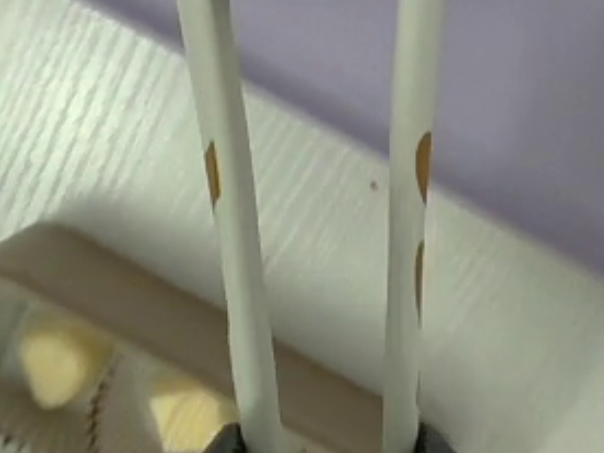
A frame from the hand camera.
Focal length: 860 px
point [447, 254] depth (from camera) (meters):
0.290
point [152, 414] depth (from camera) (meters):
0.291
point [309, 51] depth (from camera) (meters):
0.278
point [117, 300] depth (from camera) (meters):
0.267
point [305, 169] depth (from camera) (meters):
0.288
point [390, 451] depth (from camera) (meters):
0.135
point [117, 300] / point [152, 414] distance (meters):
0.048
